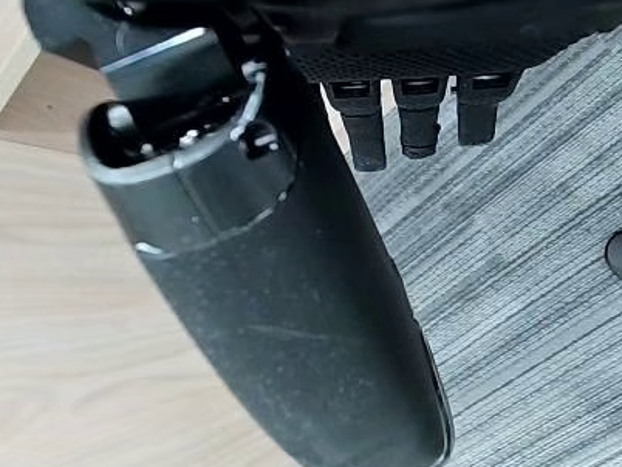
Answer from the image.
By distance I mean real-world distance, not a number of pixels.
How far would I have to move to get from point (x=498, y=429) to point (x=316, y=269) in a straight line? Reply in plain English.
I get 64.8 centimeters.
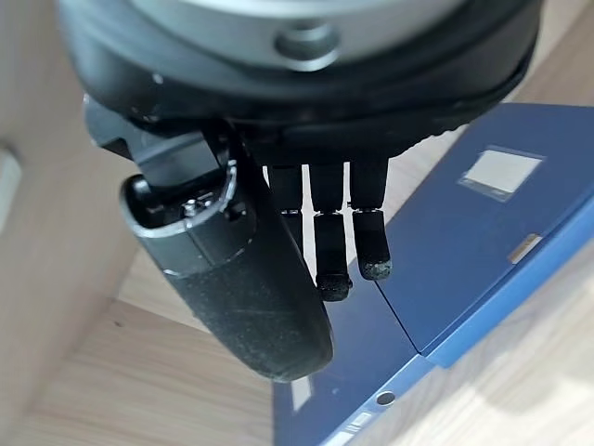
How far would I have to move to get from point (x=95, y=388) to point (x=319, y=299) in a straight line? Reply in plain English.
I get 41.3 centimeters.
